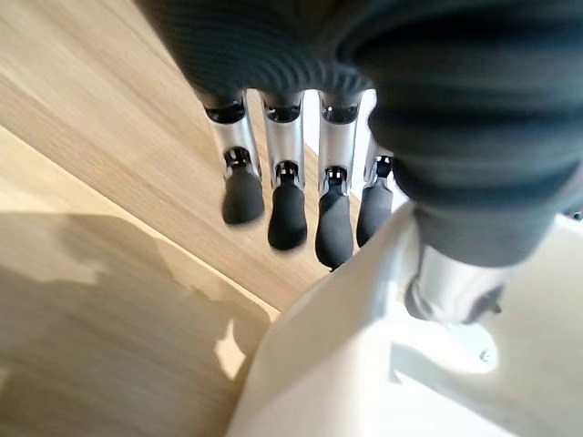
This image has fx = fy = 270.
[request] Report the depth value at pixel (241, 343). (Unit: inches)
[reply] 4.1 inches.
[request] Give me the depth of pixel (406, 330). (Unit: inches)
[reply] 5.1 inches.
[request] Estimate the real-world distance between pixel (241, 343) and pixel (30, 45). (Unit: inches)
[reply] 4.8 inches.
